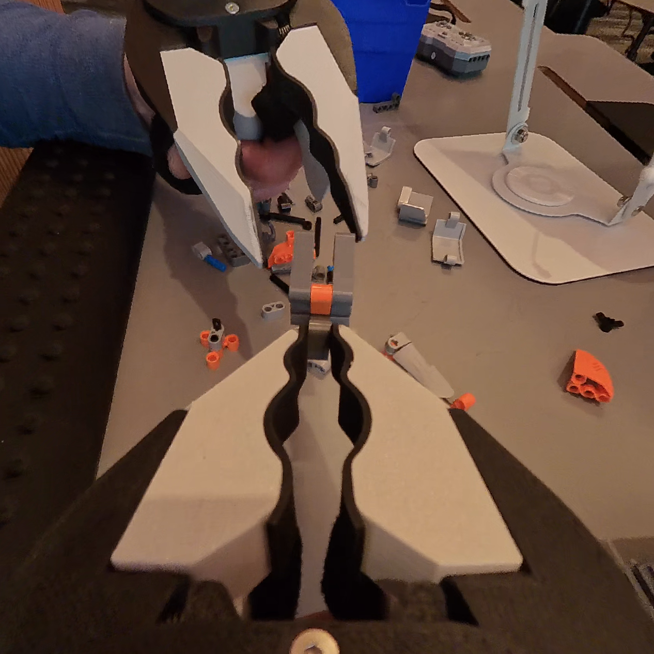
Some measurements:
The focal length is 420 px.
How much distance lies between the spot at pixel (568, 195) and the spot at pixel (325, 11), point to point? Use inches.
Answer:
11.4 inches.
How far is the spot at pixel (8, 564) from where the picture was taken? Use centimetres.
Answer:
15.1 centimetres.
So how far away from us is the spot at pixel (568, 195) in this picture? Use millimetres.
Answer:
398 millimetres.
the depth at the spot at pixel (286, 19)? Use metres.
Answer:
0.211 metres.
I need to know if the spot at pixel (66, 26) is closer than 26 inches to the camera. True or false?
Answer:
True.
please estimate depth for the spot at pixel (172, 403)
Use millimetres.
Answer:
229 millimetres.
